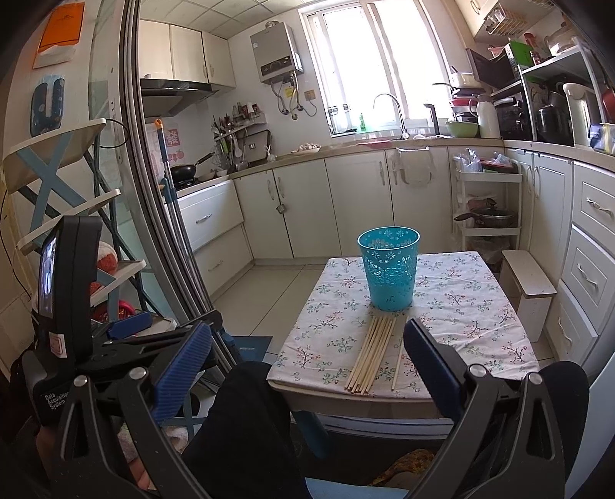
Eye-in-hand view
**Question:** How far back from the lens is the table at pixel (x=481, y=307)? Measure in metres.
**Answer:** 0.41 meters.

**Question:** How far are the table at pixel (x=481, y=307) and the cup at pixel (x=389, y=268) from each other? Measure in metres.
**Answer:** Approximately 0.24 meters.

**Question:** Camera-to-cup at pixel (x=389, y=268) range? Measure in metres.
**Answer:** That's 0.45 meters.

**Question:** Could you estimate how far the point at (x=347, y=192) is from the camera? Measure in metres.
**Answer:** Approximately 1.39 meters.

**Question:** Which is farther out, the point at (x=213, y=88) or the point at (x=203, y=145)?
**Answer:** I think the point at (x=203, y=145).

**Question:** For the point at (x=254, y=263) and the point at (x=309, y=193), how much farther from the camera is the first? Measure in metres.
**Answer:** By about 0.44 meters.

**Question:** Please tell me the depth of the point at (x=329, y=412) as seen from the camera. Measure in metres.
**Answer:** Around 0.36 meters.

